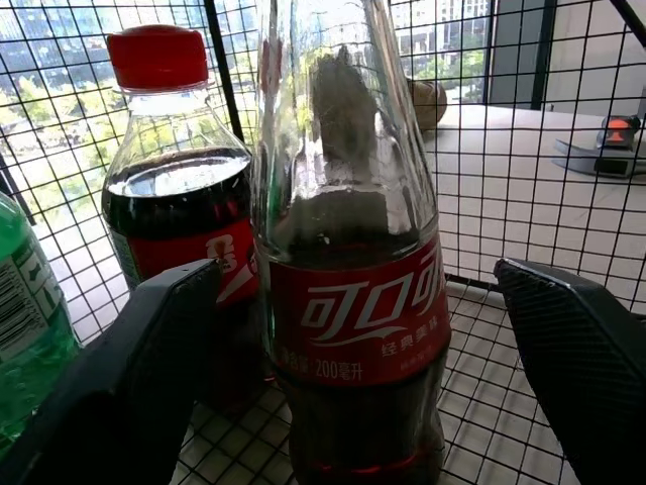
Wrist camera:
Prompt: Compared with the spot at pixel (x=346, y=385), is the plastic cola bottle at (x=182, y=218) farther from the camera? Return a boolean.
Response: True

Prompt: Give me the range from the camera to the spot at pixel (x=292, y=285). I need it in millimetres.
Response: About 96 mm

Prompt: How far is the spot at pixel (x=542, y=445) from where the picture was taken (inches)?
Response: About 6.1 in

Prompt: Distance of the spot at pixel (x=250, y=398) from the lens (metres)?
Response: About 0.181 m

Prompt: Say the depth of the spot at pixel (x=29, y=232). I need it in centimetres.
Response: About 13.2 cm

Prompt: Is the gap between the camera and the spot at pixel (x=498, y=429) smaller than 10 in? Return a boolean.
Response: True

